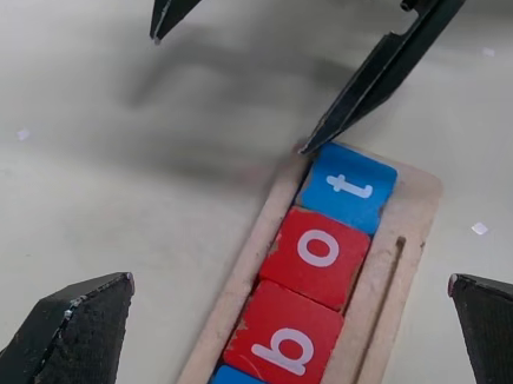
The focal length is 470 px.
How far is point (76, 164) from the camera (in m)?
0.185
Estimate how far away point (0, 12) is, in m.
0.213
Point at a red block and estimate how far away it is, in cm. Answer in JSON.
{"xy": [285, 336], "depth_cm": 15.6}
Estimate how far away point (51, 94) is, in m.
0.196
